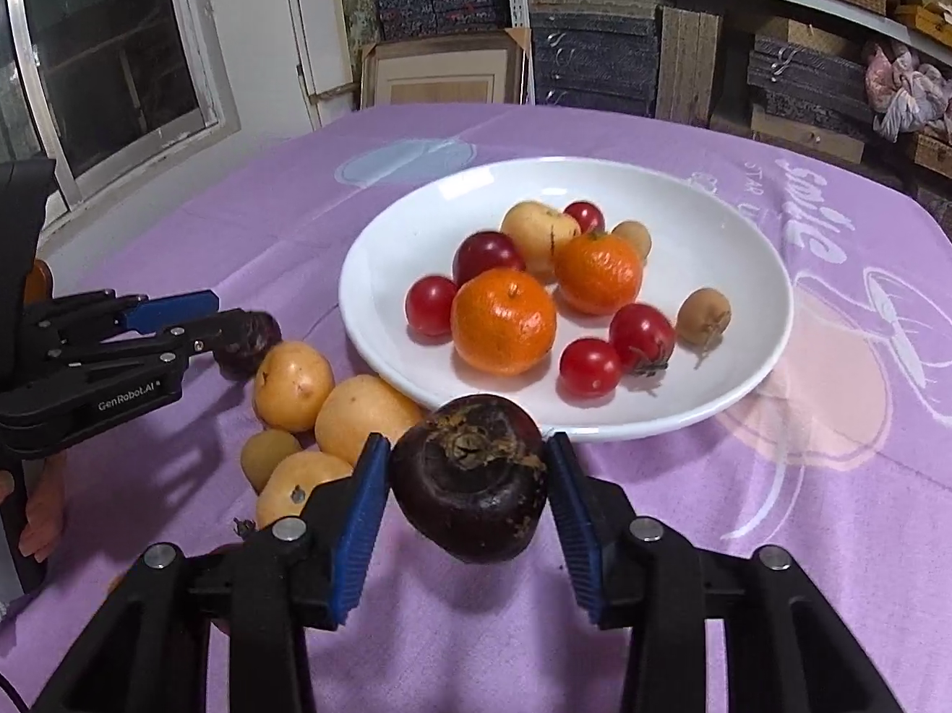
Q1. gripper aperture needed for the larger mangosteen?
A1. 4.1 centimeters.

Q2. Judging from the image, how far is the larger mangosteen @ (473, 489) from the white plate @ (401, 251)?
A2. 21.0 centimeters.

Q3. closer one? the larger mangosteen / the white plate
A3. The larger mangosteen.

